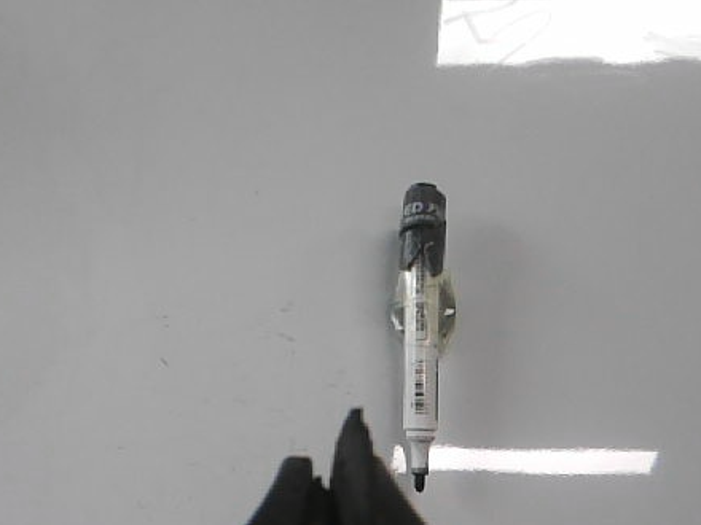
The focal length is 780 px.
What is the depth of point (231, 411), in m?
0.357
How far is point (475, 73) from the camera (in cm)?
39.1
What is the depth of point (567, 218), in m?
0.375
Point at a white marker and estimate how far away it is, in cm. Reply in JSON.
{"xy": [424, 296], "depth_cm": 34.2}
